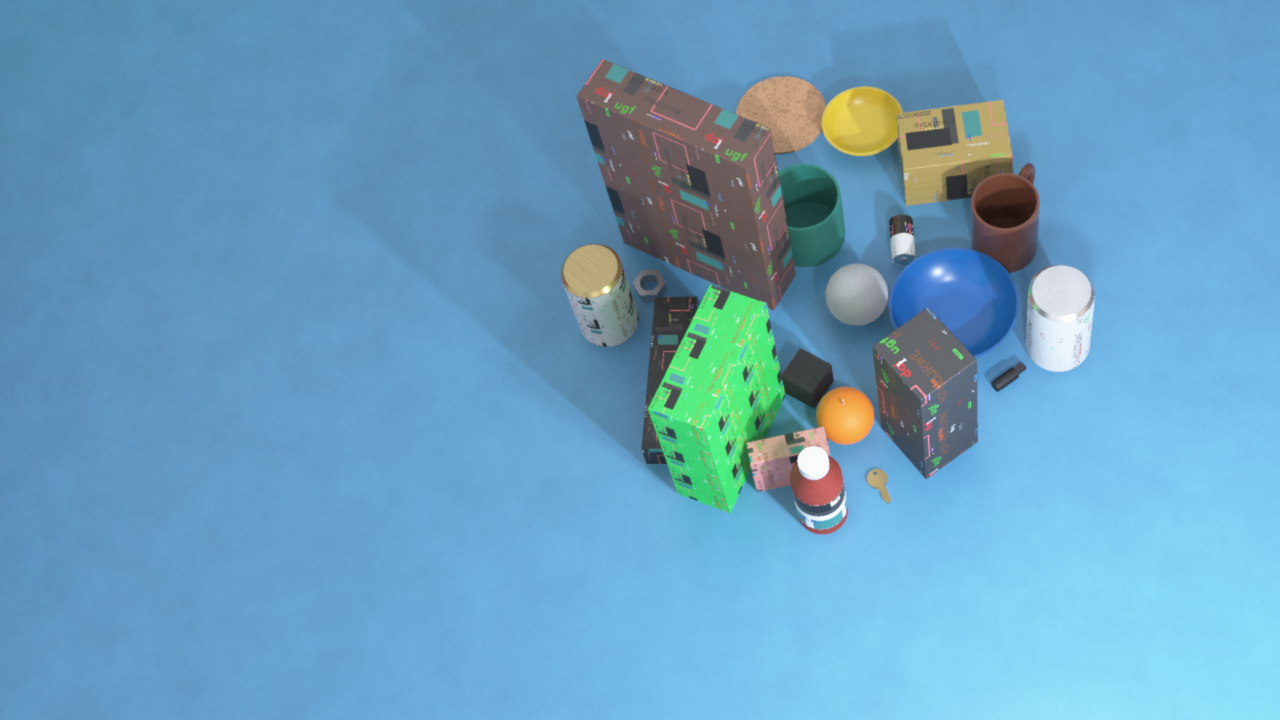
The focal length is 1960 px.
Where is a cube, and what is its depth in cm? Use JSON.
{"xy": [807, 378], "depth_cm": 206.8}
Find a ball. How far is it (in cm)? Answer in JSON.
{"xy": [856, 294], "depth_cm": 207.7}
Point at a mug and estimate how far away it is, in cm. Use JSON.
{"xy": [812, 213], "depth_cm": 219.8}
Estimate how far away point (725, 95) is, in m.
2.29
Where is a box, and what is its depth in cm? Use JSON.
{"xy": [781, 456], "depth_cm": 199.6}
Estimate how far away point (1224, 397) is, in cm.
202.7
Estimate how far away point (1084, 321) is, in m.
1.98
